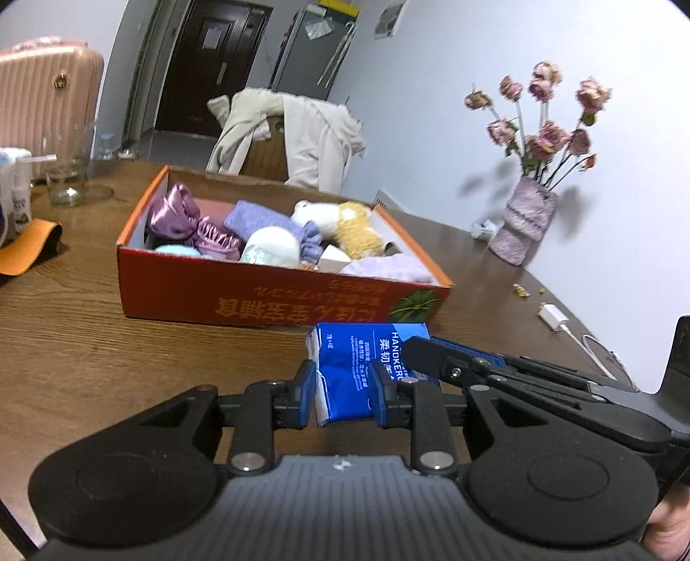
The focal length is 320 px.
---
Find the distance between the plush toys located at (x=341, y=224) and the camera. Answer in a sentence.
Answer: From where the picture was taken, the plush toys located at (x=341, y=224) are about 0.438 m away.
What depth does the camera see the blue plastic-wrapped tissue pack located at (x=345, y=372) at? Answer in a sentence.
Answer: From the viewpoint of this photo, the blue plastic-wrapped tissue pack located at (x=345, y=372) is 0.155 m away.
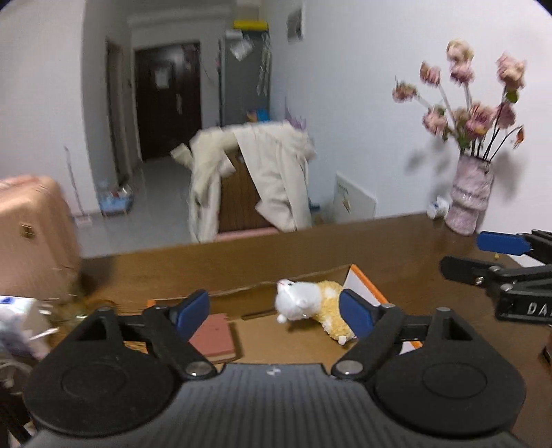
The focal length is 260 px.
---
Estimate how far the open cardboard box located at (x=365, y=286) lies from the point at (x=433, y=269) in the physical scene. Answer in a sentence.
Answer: The point at (x=433, y=269) and the open cardboard box located at (x=365, y=286) sit about 0.255 m from each other.
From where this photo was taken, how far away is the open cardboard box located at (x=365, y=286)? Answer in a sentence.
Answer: The open cardboard box located at (x=365, y=286) lies at roughly 0.377 m from the camera.
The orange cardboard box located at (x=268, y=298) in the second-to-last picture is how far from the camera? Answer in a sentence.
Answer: From the lens, the orange cardboard box located at (x=268, y=298) in the second-to-last picture is about 0.266 m away.
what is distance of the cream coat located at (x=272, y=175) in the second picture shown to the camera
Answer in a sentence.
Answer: The range from the camera to the cream coat located at (x=272, y=175) in the second picture shown is 1.062 m.
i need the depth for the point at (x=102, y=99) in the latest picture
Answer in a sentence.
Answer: The range from the camera to the point at (x=102, y=99) in the latest picture is 2.208 m.
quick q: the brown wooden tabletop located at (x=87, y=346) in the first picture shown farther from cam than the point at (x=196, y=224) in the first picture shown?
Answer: no
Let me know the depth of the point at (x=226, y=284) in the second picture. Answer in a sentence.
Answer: The point at (x=226, y=284) in the second picture appears at a camera distance of 0.473 m.
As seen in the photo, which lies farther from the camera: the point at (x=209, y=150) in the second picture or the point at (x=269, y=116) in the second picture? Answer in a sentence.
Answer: Of the point at (x=209, y=150) in the second picture and the point at (x=269, y=116) in the second picture, the more remote from the camera is the point at (x=269, y=116) in the second picture.
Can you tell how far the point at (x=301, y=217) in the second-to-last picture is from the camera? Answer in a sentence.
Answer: The distance from the camera to the point at (x=301, y=217) in the second-to-last picture is 0.422 m.
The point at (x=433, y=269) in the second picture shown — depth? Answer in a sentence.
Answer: The depth at the point at (x=433, y=269) in the second picture shown is 0.503 m.
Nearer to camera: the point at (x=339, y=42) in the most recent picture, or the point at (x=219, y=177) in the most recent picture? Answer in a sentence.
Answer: Checking the point at (x=339, y=42) in the most recent picture against the point at (x=219, y=177) in the most recent picture, the one with less depth is the point at (x=219, y=177) in the most recent picture.
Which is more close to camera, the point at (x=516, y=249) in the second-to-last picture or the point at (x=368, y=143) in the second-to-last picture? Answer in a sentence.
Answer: Depth-wise, of the point at (x=516, y=249) in the second-to-last picture and the point at (x=368, y=143) in the second-to-last picture, the nearer is the point at (x=516, y=249) in the second-to-last picture.
